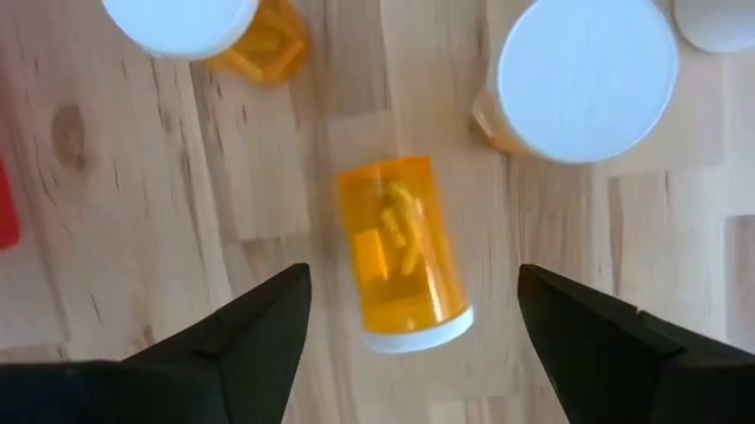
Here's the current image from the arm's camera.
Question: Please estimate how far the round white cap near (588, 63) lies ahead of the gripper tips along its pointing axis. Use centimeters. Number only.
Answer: 1.0

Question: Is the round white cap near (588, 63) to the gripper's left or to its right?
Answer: right

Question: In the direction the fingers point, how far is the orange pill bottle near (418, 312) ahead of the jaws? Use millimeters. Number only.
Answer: 16

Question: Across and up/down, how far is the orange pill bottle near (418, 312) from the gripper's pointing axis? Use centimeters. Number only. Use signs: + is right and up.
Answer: (0.2, -2.3)

